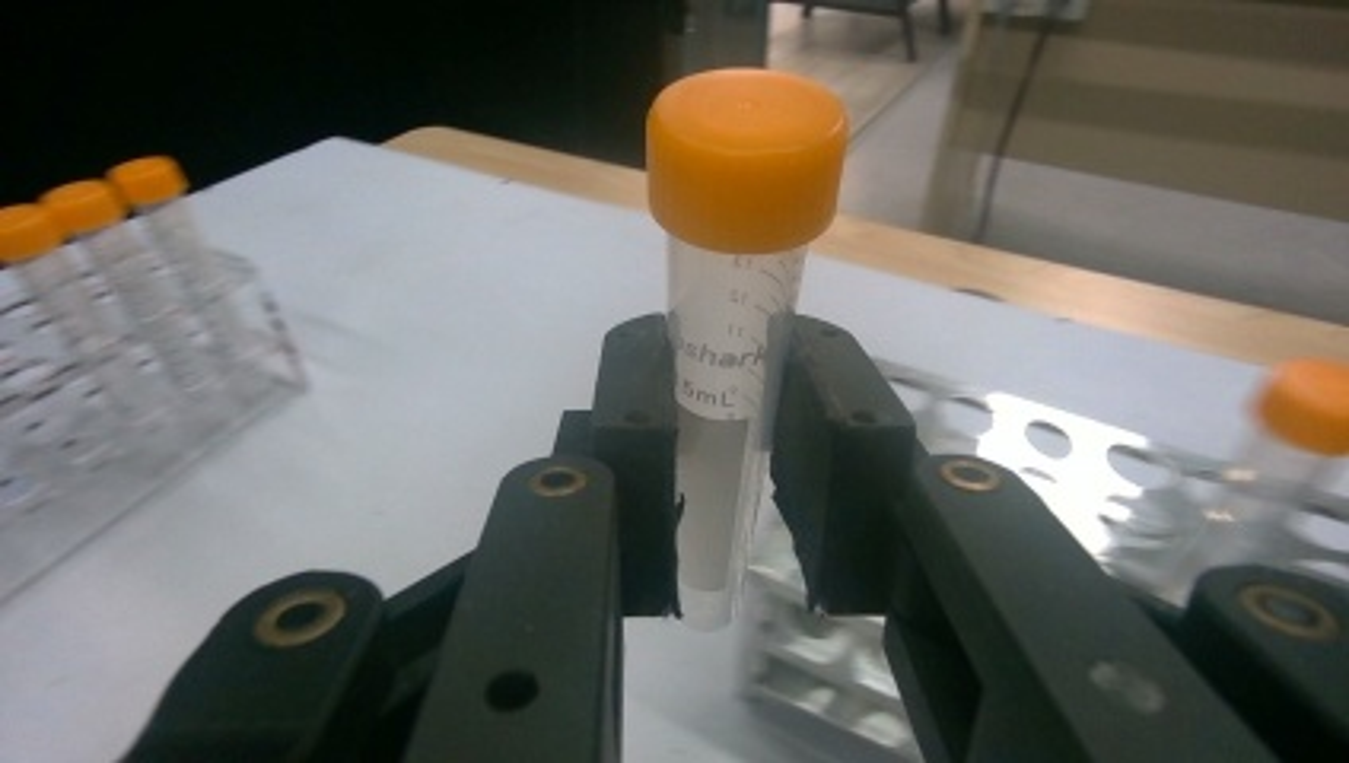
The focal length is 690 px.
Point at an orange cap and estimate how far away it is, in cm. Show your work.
Position in the image: (746, 125)
Edge pixels: (647, 162), (841, 162)
Size in pixels = 841 − 647 = 194 px
Real size ≈ 2.0 cm
Depth = focal length × real size ÷ size in pixels = 690 × 2.0 ÷ 194 = 7.1 cm
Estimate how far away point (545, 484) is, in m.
0.074
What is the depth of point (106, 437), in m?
0.277
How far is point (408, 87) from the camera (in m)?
1.279
